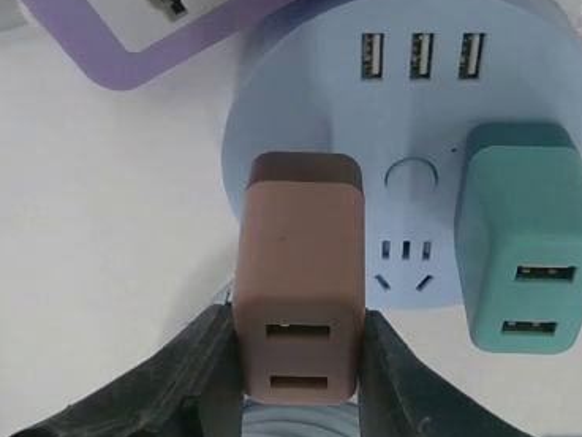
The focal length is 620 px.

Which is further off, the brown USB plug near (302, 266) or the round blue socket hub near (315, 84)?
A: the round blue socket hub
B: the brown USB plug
A
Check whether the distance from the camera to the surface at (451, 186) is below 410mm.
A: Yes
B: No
A
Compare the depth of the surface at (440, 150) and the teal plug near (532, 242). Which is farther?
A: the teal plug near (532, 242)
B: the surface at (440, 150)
B
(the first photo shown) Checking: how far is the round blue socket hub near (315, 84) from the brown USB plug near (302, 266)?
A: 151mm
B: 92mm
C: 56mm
C
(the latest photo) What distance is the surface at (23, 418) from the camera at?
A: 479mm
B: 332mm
B
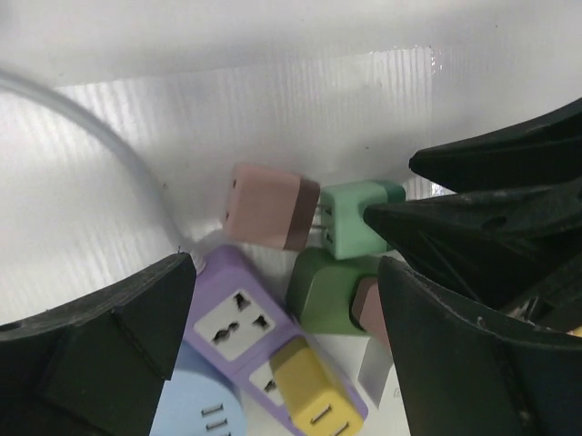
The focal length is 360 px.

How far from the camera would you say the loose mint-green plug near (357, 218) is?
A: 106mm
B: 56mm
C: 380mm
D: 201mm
D
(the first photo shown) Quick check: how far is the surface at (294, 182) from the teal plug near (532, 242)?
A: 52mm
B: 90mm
A
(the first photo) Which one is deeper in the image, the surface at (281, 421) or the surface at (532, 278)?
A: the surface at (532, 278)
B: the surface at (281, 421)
A
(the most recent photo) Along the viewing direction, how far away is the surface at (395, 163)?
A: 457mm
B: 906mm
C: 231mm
C
